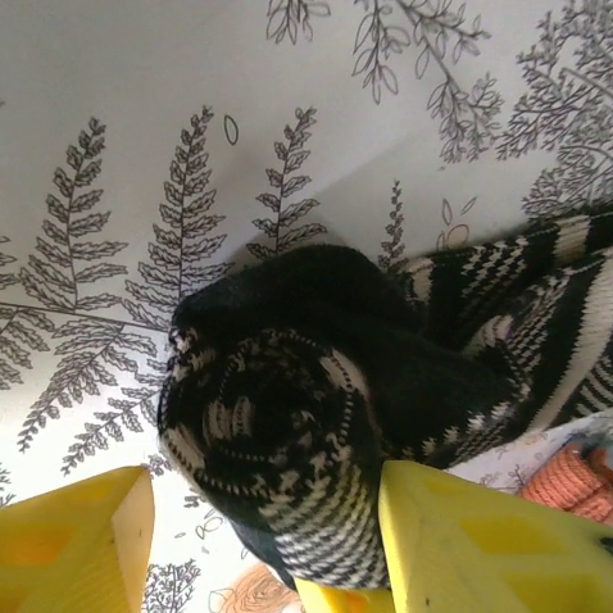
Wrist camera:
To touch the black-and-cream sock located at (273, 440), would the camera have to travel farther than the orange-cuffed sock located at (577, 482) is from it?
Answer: no
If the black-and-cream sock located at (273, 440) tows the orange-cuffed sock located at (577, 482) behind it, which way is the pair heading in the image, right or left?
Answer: left
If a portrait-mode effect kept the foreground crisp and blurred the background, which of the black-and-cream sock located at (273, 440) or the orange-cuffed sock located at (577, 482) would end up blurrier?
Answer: the orange-cuffed sock
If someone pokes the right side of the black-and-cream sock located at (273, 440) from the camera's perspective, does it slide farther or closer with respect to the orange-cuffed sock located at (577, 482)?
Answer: farther
